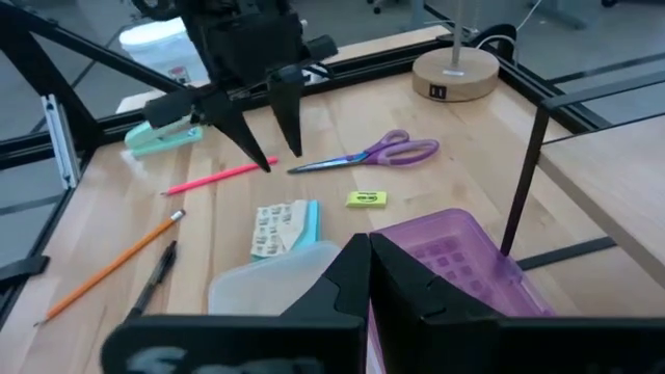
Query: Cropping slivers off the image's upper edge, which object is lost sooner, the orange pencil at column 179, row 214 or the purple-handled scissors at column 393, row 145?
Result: The purple-handled scissors.
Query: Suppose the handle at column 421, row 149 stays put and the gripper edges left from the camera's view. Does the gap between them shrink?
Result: No.
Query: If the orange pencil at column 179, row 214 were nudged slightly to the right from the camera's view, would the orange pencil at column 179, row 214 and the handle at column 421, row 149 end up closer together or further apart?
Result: Closer together.
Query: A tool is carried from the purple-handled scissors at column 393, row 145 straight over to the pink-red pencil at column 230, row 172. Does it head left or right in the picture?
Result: Left.
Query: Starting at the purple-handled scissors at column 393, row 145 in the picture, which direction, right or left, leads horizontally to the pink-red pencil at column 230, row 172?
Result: Left.
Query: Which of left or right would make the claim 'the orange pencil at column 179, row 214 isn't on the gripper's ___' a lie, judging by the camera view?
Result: Left.
